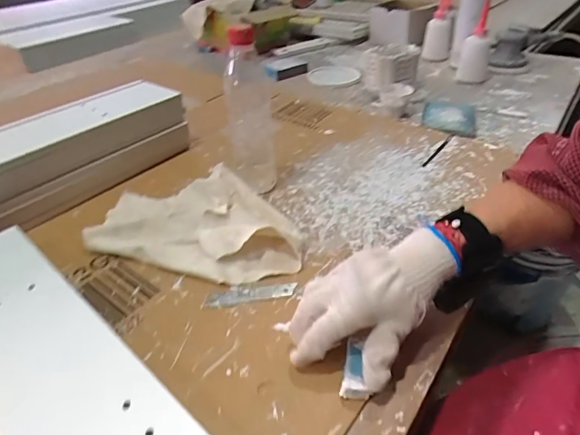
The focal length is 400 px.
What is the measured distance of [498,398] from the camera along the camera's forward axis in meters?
0.37

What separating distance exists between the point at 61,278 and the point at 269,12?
3.266ft

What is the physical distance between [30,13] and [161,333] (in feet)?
6.15

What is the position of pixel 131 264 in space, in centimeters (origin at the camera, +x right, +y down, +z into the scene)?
(-18.9, 5.6, 48.1)

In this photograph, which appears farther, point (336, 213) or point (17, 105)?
point (17, 105)

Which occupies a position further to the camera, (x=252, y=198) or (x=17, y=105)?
(x=17, y=105)

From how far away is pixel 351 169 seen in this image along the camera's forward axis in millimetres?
647

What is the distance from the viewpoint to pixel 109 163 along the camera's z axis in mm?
608

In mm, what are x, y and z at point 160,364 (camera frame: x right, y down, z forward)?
(-120, 136, 375)

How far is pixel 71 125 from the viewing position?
0.58m

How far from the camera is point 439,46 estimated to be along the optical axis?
1.07 meters

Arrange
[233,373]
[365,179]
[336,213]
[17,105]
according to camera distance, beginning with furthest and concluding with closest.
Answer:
[17,105]
[365,179]
[336,213]
[233,373]

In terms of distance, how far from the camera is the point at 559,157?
34.5 centimetres

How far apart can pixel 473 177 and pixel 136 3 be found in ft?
6.86

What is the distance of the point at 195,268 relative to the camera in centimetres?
45.8

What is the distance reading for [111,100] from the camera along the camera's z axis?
634mm

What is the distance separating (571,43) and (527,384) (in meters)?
1.00

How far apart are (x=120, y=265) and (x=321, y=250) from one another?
24.1cm

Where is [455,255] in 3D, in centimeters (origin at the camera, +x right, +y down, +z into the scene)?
(13.8, 3.2, 33.9)

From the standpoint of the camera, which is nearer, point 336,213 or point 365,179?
point 336,213

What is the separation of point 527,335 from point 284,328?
123.1 cm

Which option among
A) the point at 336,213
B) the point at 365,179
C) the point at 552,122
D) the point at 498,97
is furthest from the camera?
the point at 498,97

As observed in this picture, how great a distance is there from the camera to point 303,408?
0.34 metres
